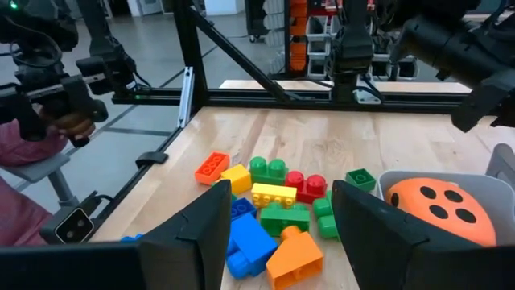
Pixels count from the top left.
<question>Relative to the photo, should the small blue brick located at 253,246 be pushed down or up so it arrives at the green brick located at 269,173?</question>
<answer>up</answer>
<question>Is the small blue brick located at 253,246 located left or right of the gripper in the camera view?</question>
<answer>left</answer>
